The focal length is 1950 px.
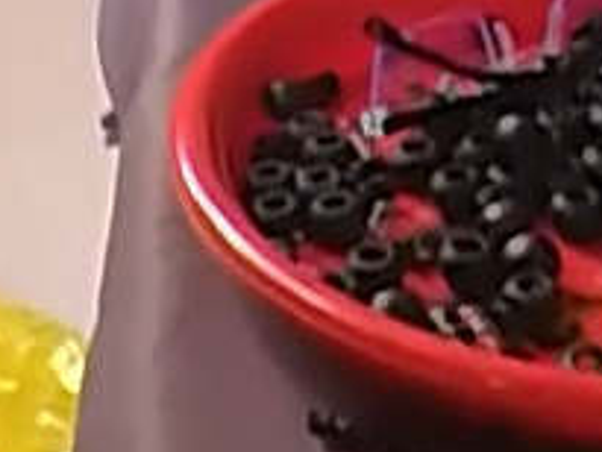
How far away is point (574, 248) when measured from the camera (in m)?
0.531

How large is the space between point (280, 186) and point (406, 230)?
37 mm

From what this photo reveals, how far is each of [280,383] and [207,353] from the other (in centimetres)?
2.8

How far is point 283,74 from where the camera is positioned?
59.3 cm

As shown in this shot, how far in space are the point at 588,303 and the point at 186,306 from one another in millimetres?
106

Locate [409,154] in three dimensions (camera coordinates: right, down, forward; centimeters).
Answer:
(3.1, -2.1, 55.8)

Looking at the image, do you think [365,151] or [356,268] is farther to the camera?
[365,151]

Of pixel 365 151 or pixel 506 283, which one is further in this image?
pixel 365 151

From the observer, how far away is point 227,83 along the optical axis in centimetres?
58.9

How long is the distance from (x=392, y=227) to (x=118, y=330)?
0.080 meters

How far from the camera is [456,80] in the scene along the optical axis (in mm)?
591

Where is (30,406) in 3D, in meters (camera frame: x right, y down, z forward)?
(-0.084, 0.056, 0.608)

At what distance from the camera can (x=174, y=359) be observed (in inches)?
19.97

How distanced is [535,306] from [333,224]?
0.222 feet

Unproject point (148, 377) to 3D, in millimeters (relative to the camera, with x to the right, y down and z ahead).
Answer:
(-39, 39, 504)

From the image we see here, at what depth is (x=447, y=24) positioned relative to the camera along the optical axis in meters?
0.609

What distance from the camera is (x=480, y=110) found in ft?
1.873

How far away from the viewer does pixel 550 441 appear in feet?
1.496

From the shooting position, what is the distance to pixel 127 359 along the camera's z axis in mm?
512

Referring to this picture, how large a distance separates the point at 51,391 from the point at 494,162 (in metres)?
0.161
